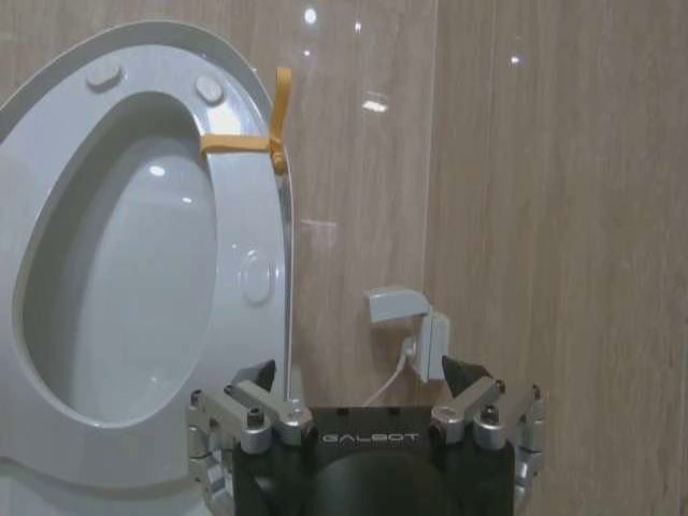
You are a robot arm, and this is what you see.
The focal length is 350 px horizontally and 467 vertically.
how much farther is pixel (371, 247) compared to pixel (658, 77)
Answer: 43 centimeters
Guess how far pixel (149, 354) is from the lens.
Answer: 42 centimeters
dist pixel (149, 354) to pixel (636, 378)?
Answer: 53 centimeters
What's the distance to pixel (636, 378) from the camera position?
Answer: 34 centimeters
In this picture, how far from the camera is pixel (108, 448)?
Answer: 33 centimeters
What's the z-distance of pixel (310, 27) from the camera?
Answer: 78 centimeters
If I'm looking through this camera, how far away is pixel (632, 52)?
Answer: 36 centimeters
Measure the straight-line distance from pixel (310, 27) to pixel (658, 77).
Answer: 65 centimeters
